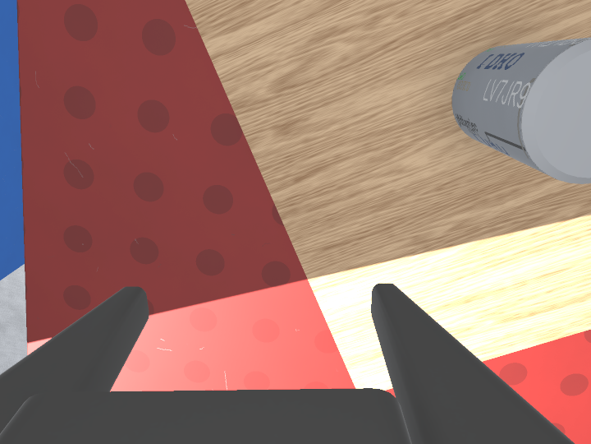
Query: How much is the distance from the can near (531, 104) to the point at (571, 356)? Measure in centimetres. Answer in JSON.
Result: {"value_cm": 27.8}
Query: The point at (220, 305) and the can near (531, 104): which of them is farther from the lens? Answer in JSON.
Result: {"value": "point at (220, 305)"}
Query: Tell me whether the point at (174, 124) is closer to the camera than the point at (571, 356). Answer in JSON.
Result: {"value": true}
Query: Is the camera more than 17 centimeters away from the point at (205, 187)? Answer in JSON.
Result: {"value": true}
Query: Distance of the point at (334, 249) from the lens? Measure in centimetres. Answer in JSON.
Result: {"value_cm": 36.2}
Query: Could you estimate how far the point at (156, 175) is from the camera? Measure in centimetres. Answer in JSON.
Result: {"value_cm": 34.8}
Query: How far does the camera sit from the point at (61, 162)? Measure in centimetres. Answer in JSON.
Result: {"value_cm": 34.8}
